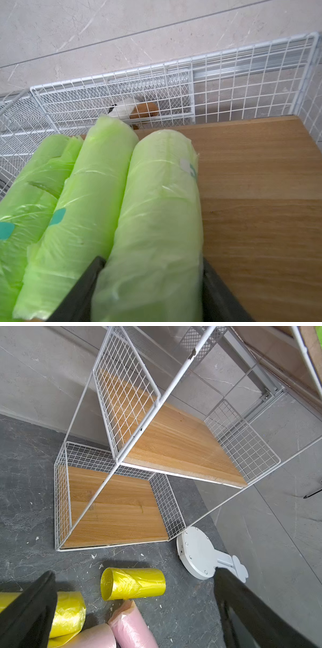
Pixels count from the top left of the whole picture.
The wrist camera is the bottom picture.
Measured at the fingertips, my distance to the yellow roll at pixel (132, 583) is 266 mm.
